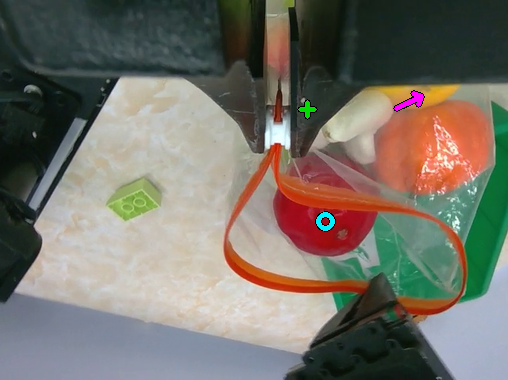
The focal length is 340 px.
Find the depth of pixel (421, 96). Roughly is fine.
20 centimeters
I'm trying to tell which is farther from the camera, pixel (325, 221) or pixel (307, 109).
pixel (325, 221)
